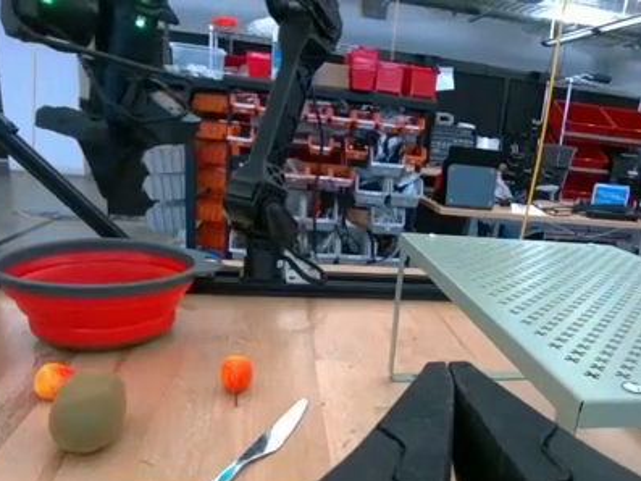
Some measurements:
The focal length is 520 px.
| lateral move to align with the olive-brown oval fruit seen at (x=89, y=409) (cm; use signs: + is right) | -22.7 |
